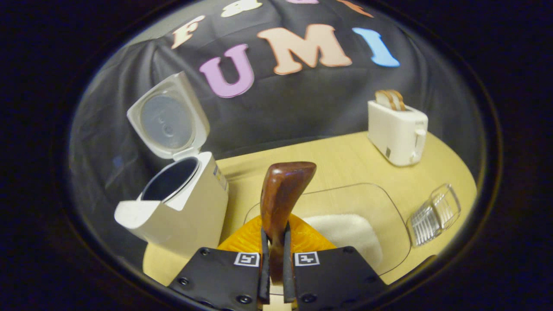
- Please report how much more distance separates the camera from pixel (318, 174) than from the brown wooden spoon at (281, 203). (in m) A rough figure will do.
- 0.31 meters
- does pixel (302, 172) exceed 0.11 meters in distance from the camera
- No
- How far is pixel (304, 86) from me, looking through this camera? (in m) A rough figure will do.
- 0.54 meters
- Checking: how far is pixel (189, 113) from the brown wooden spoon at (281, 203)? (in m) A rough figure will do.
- 0.31 meters
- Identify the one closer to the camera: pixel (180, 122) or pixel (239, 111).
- Pixel (180, 122)
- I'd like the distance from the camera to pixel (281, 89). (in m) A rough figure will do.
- 0.56 meters
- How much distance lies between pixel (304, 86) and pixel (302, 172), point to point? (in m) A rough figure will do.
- 0.61 meters
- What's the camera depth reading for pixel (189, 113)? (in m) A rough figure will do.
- 0.27 meters
